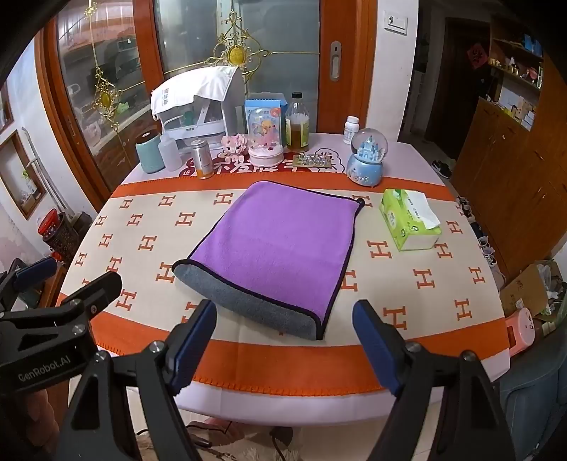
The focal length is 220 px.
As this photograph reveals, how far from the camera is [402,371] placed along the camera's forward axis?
0.068m

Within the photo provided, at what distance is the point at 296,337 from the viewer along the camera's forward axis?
32.7 cm

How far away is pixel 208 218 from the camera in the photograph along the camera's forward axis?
49.8 centimetres

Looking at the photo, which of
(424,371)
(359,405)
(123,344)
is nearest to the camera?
(424,371)

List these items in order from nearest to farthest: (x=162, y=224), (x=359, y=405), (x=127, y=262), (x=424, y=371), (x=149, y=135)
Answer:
(x=424, y=371), (x=359, y=405), (x=127, y=262), (x=162, y=224), (x=149, y=135)

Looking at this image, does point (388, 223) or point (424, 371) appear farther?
point (388, 223)

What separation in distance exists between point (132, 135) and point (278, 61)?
0.834 meters

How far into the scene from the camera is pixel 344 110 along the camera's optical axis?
0.737 m

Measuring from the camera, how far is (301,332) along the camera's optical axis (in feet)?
1.037

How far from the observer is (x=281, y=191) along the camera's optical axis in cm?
54.3

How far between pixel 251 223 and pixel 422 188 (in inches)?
21.47

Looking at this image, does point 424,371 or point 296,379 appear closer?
point 424,371

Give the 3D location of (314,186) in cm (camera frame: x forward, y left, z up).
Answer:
(56.4, -8.2, 15.2)

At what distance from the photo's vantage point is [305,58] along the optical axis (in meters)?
0.589

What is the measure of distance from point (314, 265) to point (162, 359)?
0.351 m

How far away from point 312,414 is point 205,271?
312mm

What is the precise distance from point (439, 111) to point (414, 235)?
13.146 ft

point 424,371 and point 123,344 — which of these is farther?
point 123,344

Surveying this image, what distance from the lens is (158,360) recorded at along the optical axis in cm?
7.1

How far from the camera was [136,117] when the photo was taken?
0.766m

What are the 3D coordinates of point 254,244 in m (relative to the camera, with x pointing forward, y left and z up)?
(0.438, 0.058, -0.003)

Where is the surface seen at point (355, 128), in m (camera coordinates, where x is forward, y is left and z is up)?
(0.680, -0.263, 0.417)

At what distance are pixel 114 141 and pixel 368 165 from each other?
1.279m
